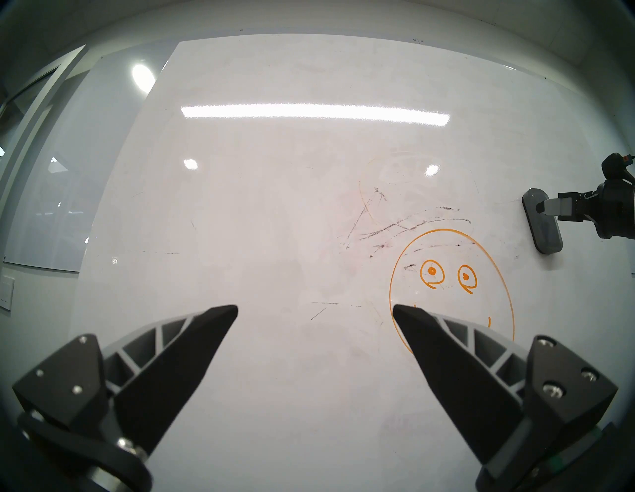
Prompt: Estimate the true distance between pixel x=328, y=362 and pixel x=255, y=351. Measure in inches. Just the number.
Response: 3.9

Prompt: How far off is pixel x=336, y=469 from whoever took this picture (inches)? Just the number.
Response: 10.5

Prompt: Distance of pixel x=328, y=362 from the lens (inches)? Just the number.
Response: 12.4

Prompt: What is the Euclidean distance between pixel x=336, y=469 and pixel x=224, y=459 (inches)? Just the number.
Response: 5.8

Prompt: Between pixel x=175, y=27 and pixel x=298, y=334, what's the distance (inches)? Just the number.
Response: 38.5

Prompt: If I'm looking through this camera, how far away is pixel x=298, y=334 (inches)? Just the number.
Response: 12.8

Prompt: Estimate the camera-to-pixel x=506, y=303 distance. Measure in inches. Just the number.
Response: 13.6

